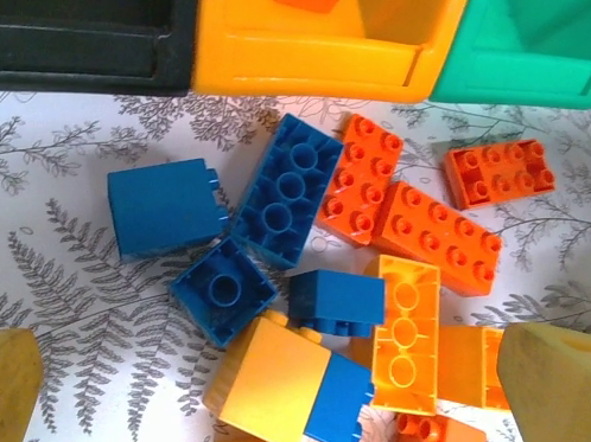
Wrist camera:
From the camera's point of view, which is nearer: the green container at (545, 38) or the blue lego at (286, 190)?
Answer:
the blue lego
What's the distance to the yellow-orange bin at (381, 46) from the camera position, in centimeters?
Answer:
approx. 21.4 centimeters
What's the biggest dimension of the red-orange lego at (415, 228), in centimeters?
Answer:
approx. 6.5 centimeters
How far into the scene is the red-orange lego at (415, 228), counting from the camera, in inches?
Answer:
approx. 8.7 inches
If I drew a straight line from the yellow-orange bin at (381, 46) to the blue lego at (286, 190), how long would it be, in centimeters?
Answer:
approx. 8.0 centimeters
